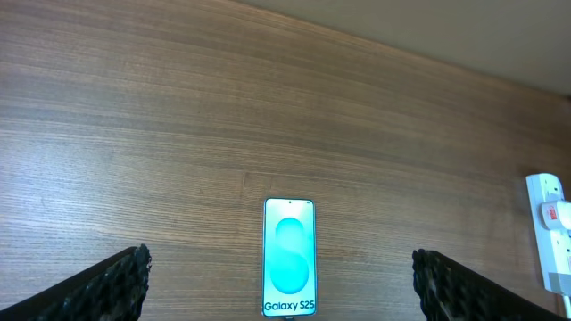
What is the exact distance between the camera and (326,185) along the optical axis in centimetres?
42.1

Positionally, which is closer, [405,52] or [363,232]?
[363,232]

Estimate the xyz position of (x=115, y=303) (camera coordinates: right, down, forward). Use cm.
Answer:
(-4.9, 4.1, 8.2)

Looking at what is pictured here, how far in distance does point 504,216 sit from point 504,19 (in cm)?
33.2

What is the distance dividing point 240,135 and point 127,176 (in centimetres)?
15.1

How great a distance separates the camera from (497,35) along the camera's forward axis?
50.2 cm

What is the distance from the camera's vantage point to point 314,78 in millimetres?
469

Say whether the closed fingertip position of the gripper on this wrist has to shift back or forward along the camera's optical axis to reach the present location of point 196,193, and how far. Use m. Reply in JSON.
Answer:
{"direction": "forward", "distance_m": 0.272}

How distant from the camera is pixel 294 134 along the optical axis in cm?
43.1

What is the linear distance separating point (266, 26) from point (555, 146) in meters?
0.632

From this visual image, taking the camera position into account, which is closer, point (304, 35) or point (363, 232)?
point (363, 232)

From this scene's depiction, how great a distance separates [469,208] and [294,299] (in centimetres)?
33.8

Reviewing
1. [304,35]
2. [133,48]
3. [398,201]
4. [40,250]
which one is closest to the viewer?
[40,250]

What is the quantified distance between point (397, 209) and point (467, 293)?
39.2cm

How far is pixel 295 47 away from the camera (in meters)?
0.476

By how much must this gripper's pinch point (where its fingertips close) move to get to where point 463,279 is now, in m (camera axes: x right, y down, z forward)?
(0.048, -0.002, -0.020)

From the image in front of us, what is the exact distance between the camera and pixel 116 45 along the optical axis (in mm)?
392

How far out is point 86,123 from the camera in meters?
0.354

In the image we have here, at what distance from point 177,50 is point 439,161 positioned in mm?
456

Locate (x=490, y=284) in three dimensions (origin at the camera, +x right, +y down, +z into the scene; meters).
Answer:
(0.049, 0.030, 0.069)

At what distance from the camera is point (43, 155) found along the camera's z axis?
1.088ft

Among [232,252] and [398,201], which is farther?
[398,201]

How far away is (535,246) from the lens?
0.504 metres

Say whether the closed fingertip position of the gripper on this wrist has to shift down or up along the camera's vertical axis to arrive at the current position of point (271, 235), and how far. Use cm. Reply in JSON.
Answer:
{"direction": "down", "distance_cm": 6.3}

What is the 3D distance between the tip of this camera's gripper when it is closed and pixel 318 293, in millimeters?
316

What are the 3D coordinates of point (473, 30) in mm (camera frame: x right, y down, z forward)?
(325, -226, 497)

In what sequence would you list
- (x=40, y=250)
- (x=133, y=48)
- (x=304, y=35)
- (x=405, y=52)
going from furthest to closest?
(x=405, y=52) → (x=304, y=35) → (x=133, y=48) → (x=40, y=250)
